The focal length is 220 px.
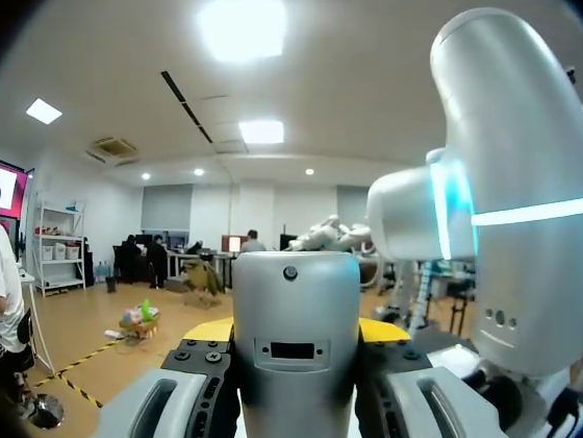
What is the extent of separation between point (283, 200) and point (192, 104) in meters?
2.96

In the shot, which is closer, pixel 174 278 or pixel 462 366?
pixel 462 366

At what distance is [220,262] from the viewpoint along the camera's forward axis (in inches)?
175.92

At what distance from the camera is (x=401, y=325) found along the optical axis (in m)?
1.63

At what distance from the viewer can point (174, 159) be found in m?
3.66

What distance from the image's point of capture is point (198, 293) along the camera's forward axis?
3.66 meters

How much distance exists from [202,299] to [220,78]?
3.39 meters

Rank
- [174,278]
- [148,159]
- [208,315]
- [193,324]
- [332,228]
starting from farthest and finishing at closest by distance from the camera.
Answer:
1. [174,278]
2. [148,159]
3. [208,315]
4. [193,324]
5. [332,228]

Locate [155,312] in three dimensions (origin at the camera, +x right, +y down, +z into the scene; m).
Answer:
(-1.539, 1.026, 1.974)

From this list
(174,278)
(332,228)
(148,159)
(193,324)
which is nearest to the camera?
(332,228)

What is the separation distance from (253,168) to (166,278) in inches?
120.18

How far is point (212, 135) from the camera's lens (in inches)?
119.74

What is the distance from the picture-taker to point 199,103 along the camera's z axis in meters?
2.21

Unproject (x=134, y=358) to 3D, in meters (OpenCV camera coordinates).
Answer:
(-1.389, 1.188, 1.265)

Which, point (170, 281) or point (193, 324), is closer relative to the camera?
point (193, 324)

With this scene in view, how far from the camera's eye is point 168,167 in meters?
3.90

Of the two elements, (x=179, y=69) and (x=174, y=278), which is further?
(x=174, y=278)

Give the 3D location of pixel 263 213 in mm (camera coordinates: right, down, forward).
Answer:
(-597, -124, 4759)

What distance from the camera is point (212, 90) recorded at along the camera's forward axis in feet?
6.55

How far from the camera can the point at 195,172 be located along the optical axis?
14.238 ft

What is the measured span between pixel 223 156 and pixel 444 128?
3.62 meters

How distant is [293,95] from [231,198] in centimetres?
307.4

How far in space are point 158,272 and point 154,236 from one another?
965 millimetres
